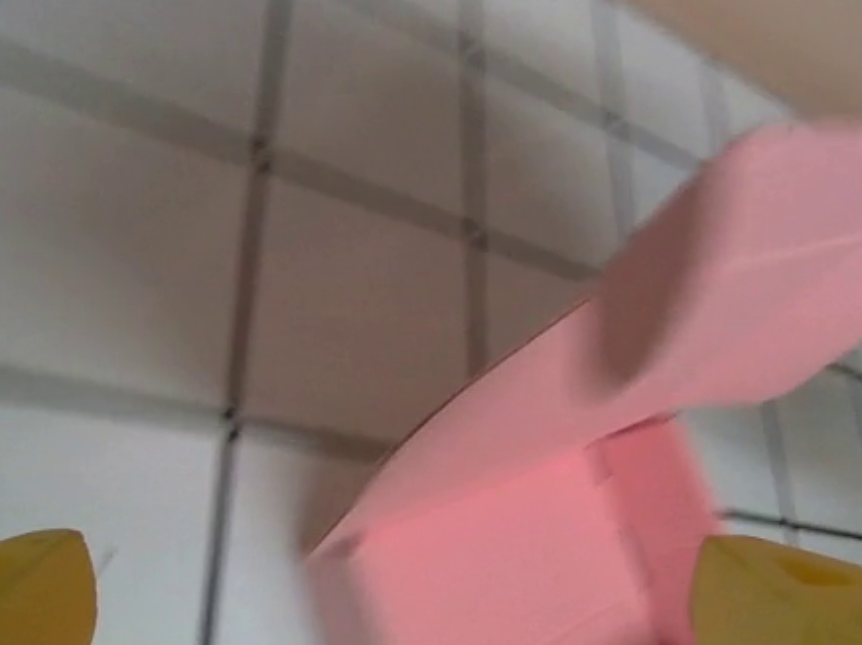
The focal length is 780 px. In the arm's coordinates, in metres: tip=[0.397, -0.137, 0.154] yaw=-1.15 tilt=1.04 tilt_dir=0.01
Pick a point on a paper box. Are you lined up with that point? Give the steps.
Paper box: pixel (505, 578)
Where the gripper would land if it went straight down: (77, 619)
Error right in the image ≈ 0.147 m
Error up in the image ≈ 0.018 m
Image right, in the arm's axes = (cos(yaw), sin(yaw)) = (cos(-1.15), sin(-1.15)) = (0.408, -0.913)
Image up, in the arm's axes = (-sin(yaw), cos(yaw)) = (0.913, 0.408)
Move = error right · image right + error up · image up = 0.147 · (0.408, -0.913) + 0.018 · (0.913, 0.408) = (0.076, -0.127) m
Target = tip + move = (0.397, -0.137) + (0.076, -0.127) = (0.473, -0.264) m
Distance to move = √(0.076² + (-0.127)²) = 0.148 m
Lined up (within 0.02 m)? 0.148 ≥ 0.02, so no
